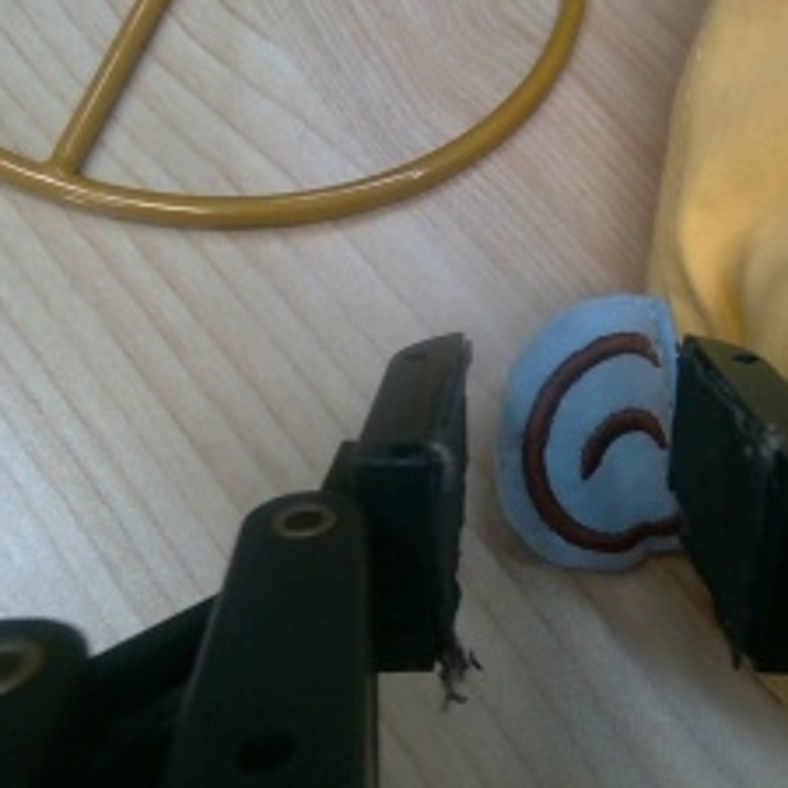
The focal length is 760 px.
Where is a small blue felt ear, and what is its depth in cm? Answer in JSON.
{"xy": [593, 379], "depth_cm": 12.0}
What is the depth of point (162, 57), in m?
0.145
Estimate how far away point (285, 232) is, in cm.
14.0
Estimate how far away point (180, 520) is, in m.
0.120
